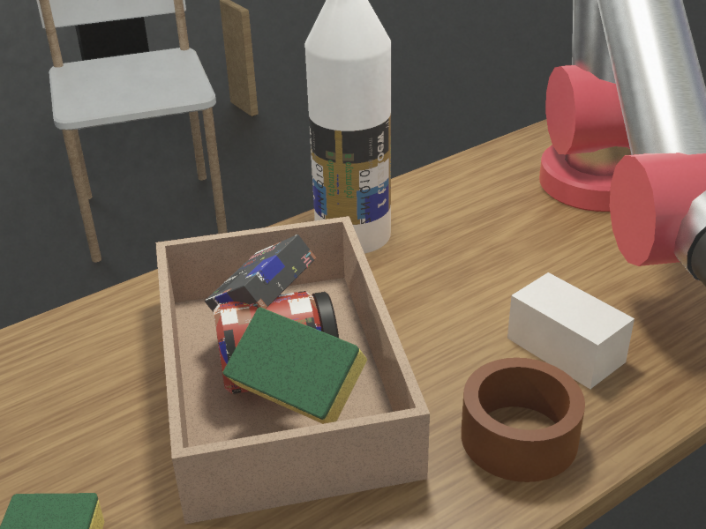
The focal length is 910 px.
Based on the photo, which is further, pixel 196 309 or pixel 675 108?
pixel 196 309

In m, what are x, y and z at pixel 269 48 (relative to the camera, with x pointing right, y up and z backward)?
(-0.370, 0.961, -4.016)

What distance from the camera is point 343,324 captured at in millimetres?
915

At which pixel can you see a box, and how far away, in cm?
(265, 274), 81.0 cm

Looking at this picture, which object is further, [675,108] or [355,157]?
[355,157]

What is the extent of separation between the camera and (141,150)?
324.8 cm

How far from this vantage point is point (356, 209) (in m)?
0.988

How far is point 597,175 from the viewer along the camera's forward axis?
3.562ft

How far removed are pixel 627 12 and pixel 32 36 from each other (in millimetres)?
3821

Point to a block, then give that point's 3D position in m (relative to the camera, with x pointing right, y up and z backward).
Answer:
(569, 329), at (0.197, -0.059, -0.824)

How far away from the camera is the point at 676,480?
1945 millimetres

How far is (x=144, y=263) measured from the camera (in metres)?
2.665

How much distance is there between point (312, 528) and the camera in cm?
71.3

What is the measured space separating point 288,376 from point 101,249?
83.58 inches

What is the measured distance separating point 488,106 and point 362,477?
290.1 centimetres

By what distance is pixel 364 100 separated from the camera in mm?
917

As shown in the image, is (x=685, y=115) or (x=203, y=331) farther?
(x=203, y=331)

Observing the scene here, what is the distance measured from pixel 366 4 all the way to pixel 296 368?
0.381m

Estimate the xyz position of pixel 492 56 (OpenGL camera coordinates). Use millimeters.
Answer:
(599, 890, -3876)
